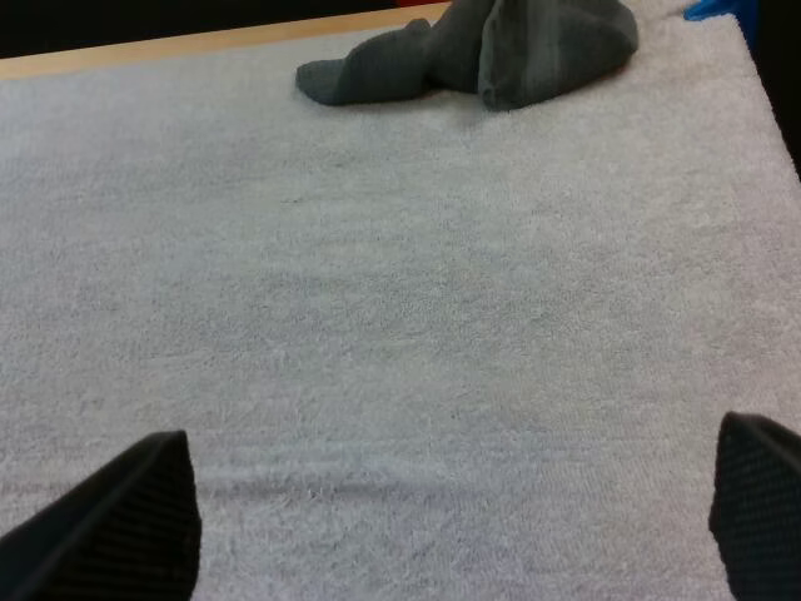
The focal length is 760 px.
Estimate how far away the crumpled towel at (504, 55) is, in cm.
55.4
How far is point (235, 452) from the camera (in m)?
0.396
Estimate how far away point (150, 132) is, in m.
0.616
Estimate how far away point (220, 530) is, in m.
0.368
